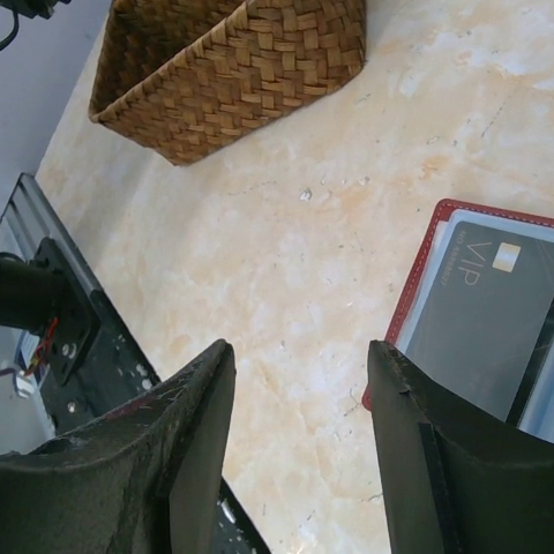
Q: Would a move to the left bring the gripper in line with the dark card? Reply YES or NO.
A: NO
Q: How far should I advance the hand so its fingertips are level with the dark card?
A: Roughly 3.9 cm
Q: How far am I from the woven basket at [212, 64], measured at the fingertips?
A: Roughly 21.0 cm
